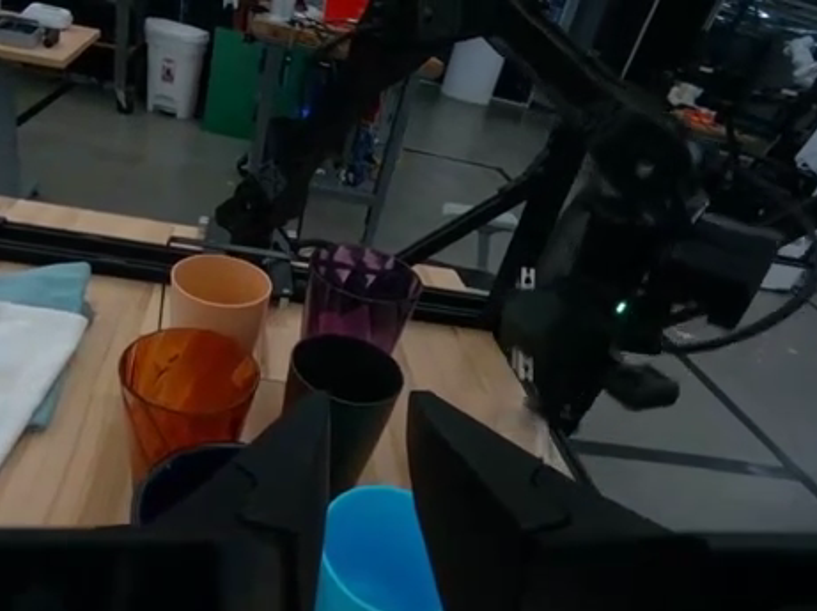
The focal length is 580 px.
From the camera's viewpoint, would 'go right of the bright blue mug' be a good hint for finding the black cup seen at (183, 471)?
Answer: no
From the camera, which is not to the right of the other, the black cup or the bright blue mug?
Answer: the black cup
